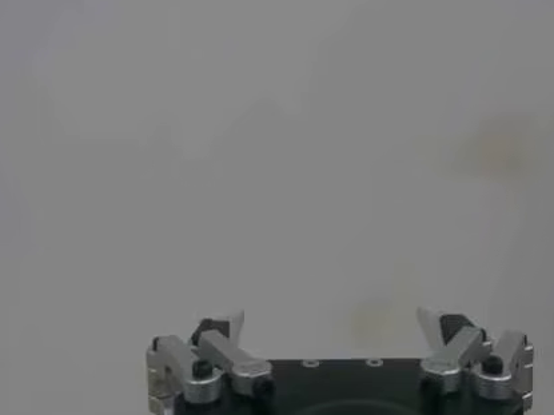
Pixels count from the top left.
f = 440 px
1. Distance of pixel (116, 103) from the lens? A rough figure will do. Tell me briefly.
Looking through the camera, pixel (116, 103) is about 49 cm away.
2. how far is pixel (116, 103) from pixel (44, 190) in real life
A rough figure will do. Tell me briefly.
The straight-line distance between pixel (44, 190) and pixel (116, 103) is 13 cm.
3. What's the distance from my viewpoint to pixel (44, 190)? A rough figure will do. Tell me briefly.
Pixel (44, 190) lies at roughly 51 cm from the camera.
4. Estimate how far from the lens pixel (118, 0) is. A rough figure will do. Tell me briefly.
The distance between the lens and pixel (118, 0) is 48 cm.
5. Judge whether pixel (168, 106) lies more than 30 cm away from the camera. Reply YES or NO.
YES
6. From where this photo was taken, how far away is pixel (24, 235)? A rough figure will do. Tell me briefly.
Pixel (24, 235) is at a depth of 52 cm.
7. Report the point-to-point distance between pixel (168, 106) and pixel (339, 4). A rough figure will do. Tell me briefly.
Between pixel (168, 106) and pixel (339, 4), the distance is 21 cm.
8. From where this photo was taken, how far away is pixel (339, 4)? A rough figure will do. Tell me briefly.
Pixel (339, 4) is at a depth of 45 cm.
